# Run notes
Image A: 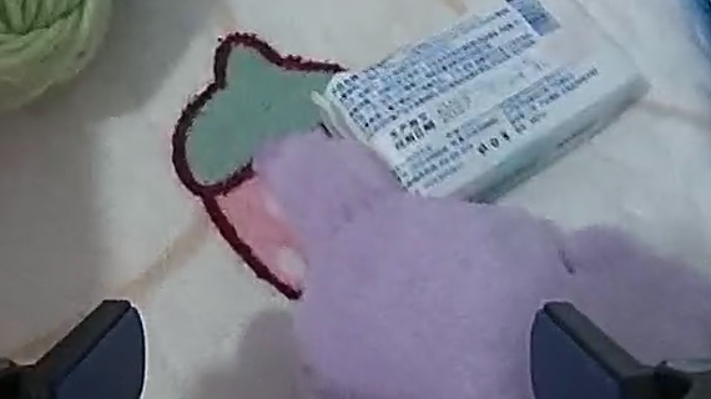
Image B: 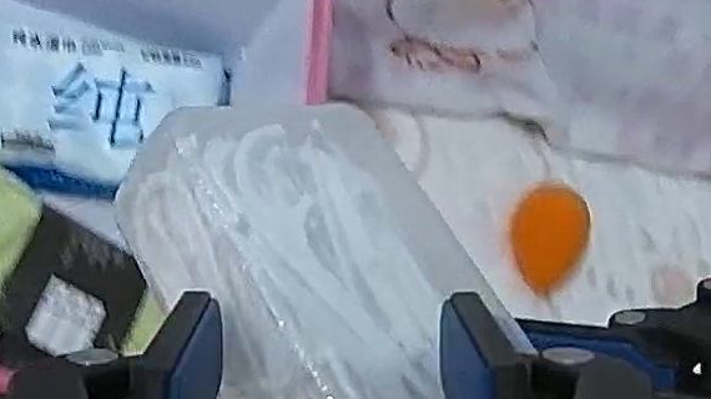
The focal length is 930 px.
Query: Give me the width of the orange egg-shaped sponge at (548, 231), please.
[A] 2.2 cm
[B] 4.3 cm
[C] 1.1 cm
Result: B
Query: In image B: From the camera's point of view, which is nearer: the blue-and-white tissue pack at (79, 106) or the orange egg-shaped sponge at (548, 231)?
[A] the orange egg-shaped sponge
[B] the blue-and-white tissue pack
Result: B
